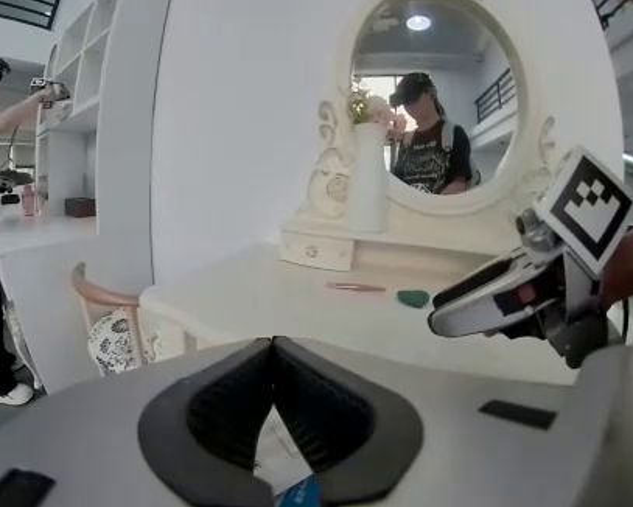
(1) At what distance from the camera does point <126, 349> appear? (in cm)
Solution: 55.6
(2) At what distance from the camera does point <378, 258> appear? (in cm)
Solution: 61.0
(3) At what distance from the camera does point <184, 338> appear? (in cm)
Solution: 33.8
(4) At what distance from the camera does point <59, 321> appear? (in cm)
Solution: 50.2
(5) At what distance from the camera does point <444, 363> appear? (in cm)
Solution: 25.9
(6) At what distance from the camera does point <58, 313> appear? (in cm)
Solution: 49.7
